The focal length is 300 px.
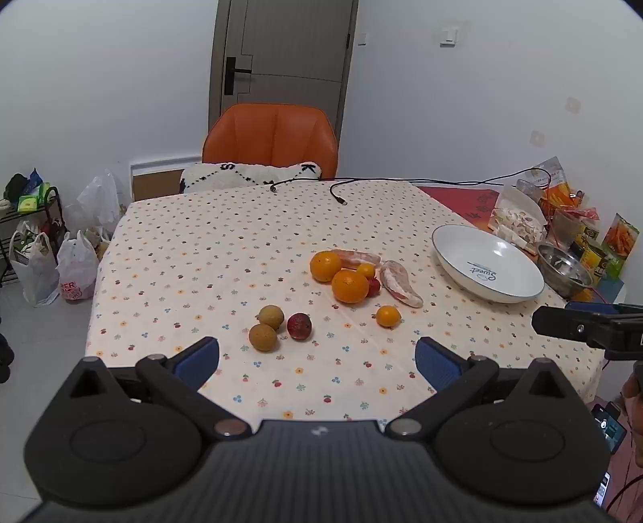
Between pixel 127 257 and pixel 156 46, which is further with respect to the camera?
pixel 156 46

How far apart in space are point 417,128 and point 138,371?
1.508 metres

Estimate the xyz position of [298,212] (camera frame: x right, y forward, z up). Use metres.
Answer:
(-0.038, 0.542, 0.103)

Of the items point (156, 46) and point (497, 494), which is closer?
point (497, 494)

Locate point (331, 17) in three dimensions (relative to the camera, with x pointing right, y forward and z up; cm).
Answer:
(7.4, 138.9, 158.3)

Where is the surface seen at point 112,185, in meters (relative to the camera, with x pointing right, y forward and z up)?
(-1.081, 1.241, 0.434)

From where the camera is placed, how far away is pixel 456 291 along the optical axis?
1.299 feet

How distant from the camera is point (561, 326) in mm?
140

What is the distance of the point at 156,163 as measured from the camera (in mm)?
1486

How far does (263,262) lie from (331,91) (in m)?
1.749

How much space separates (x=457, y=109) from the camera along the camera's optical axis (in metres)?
1.048

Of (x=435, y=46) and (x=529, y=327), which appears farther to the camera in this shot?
(x=435, y=46)

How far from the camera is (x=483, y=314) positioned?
1.179 ft

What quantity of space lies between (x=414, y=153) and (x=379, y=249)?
110.2 cm

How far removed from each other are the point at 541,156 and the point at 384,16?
3.986 feet

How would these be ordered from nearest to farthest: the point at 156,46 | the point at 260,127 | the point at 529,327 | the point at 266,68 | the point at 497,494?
the point at 497,494
the point at 529,327
the point at 260,127
the point at 156,46
the point at 266,68

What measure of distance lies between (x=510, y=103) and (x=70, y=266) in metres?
1.999

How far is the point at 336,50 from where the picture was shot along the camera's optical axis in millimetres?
1546

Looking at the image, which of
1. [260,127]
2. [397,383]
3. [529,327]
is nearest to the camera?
[397,383]

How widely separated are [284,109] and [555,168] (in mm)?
969

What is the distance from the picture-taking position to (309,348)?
0.944 feet

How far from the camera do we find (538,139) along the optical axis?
76.3 centimetres

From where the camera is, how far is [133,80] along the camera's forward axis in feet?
3.772
